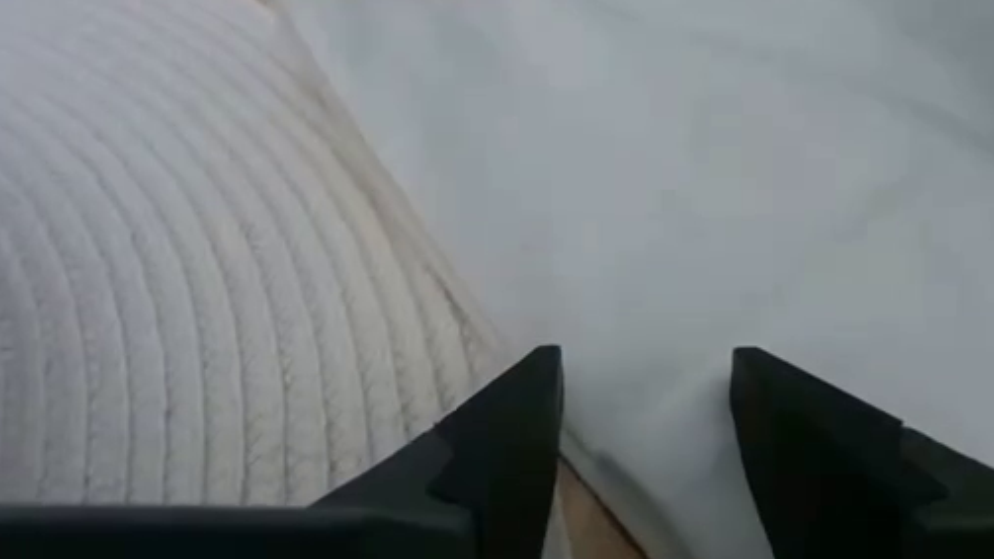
To grasp the placemat near <129, 261>, the jaws have to slide left.
